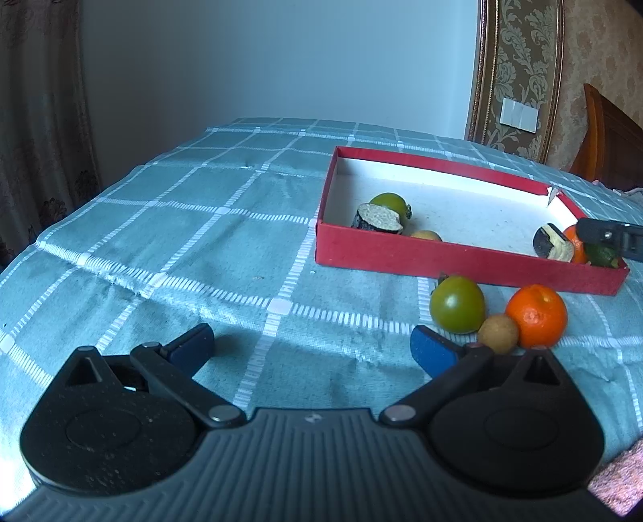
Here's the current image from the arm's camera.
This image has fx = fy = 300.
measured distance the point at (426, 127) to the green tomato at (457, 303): 85 cm
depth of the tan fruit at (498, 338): 14 cm
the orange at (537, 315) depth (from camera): 13 cm
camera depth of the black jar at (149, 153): not in the image
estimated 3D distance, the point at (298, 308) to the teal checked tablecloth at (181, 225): 14 cm
